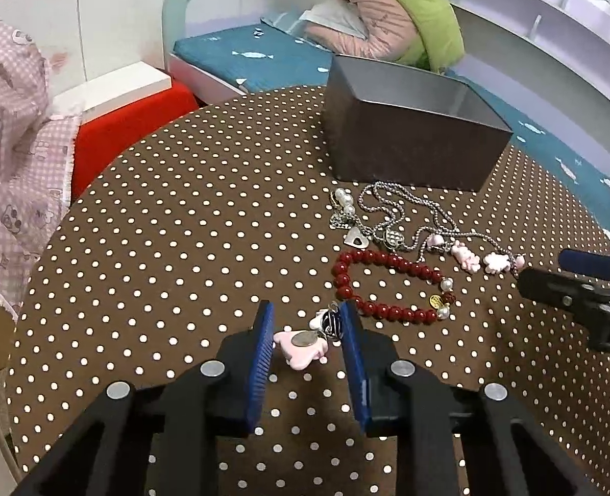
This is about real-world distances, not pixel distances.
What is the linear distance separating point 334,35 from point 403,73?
3.862 feet

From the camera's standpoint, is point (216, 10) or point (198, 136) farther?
point (216, 10)

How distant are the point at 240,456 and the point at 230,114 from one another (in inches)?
10.62

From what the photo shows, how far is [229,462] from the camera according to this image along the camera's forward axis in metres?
0.111

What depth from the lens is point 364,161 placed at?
0.217 metres

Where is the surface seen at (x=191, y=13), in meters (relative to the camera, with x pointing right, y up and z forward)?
(-0.512, 1.034, 1.039)

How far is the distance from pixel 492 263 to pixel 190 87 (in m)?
1.286

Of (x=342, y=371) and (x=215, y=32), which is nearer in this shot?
(x=342, y=371)

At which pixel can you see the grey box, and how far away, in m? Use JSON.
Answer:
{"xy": [414, 132], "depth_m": 0.197}

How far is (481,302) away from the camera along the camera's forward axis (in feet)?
0.594

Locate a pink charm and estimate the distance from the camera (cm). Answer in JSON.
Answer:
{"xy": [300, 345], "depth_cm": 12.1}

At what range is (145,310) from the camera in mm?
148

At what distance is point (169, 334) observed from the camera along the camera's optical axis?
0.469ft

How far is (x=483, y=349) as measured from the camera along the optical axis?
160 millimetres

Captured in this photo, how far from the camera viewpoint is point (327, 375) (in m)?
0.143

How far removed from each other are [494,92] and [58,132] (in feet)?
6.391

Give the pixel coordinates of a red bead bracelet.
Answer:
(383,280)

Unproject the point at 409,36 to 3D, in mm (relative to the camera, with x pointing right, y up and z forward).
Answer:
(423, 847, 1004)

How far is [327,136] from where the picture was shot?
0.250 m

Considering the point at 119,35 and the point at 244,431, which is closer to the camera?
the point at 244,431

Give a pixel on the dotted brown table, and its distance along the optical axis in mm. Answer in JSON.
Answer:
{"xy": [183, 229], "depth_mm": 183}
